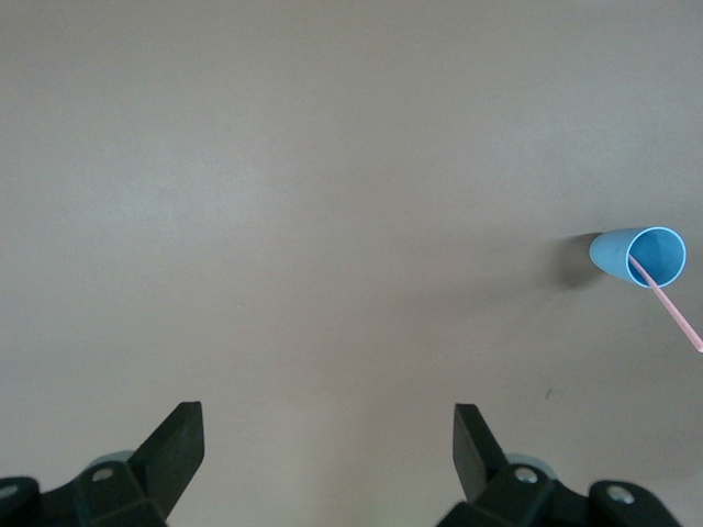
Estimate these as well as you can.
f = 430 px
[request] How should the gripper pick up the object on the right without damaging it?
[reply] Grip its sides gently, keeping it upright
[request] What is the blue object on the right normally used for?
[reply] Holding drinks
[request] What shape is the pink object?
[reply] It is long, thin and straight, like a stick.
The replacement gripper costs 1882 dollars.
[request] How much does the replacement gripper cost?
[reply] 1882 dollars
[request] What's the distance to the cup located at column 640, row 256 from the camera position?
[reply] Estimated at 60 centimeters.
